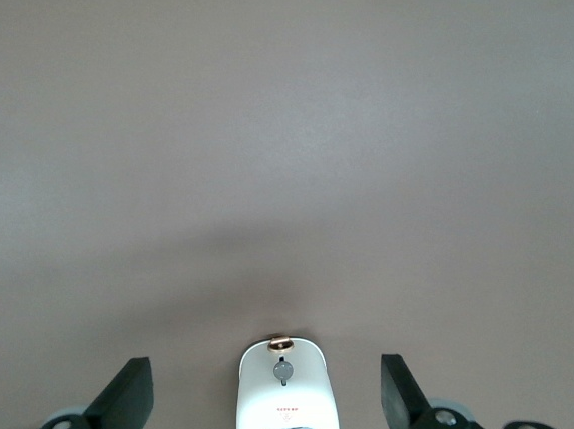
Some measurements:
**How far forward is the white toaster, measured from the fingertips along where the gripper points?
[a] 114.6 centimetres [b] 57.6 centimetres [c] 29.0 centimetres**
c

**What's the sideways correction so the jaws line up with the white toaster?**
0.9 centimetres right.

